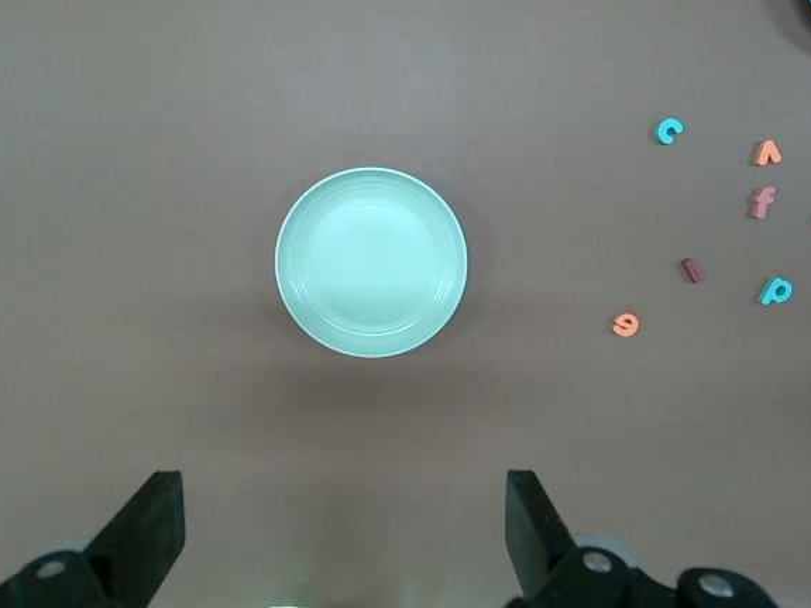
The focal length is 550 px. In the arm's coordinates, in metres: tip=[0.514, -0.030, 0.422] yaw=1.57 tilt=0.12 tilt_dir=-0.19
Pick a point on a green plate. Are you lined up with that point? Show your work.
Green plate: pixel (371, 251)
Where the gripper would land: (379, 251)
Error right in the picture ≈ -0.008 m
Error up in the picture ≈ -0.001 m
Picture right, in the arm's axes = (cos(yaw), sin(yaw)) = (cos(1.57), sin(1.57)) = (0.001, 1.000)
Picture up, in the arm's axes = (-sin(yaw), cos(yaw)) = (-1.000, 0.001)
Move = error right × picture right + error up × picture up = -0.008 × (0.001, 1.000) + (-0.001) × (-1.000, 0.001) = (0.001, -0.008) m
New position = tip + move = (0.514, -0.030) + (0.001, -0.008) = (0.515, -0.038) m
Distance to move = √(0.001² + (-0.008)²) = 0.008 m
Lined up (within 0.02 m)? 0.008 < 0.02, so yes
